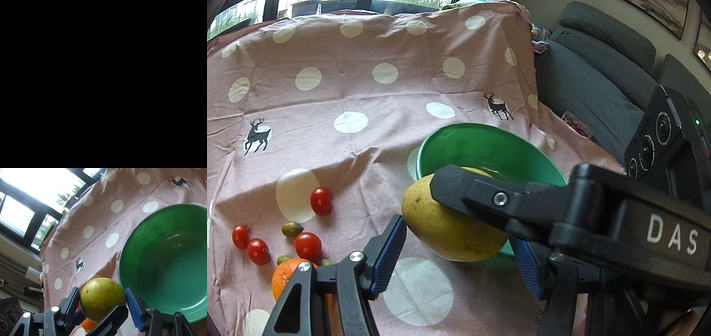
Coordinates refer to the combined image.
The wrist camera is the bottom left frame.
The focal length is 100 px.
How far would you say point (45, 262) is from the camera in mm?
656

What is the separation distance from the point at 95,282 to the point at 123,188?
1.591ft

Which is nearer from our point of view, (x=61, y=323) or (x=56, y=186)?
(x=61, y=323)

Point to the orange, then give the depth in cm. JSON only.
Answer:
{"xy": [88, 325], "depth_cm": 19.2}

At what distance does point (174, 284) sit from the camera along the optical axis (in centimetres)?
14.7

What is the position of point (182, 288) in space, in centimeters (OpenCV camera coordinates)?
(14.0, 6.0, 13.1)

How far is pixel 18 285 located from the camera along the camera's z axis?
1.02 m

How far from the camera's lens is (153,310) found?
0.07 meters

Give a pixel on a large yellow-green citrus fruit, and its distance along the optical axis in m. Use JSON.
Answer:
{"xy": [101, 295], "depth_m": 0.093}

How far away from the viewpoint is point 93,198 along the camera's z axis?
512 millimetres

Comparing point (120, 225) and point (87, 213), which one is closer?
point (120, 225)

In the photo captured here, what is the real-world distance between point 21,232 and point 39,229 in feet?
1.05

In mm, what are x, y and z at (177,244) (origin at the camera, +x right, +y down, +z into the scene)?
(158, -22, 177)

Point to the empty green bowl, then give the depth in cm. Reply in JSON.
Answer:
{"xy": [129, 242], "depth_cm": 20.1}

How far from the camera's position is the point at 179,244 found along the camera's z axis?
174 mm

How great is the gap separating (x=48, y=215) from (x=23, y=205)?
1.360ft

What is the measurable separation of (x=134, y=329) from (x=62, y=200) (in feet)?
4.57

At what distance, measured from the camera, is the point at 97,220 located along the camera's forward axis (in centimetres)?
50.1

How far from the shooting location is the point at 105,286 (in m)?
0.10

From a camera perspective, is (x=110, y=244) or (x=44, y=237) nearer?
(x=110, y=244)
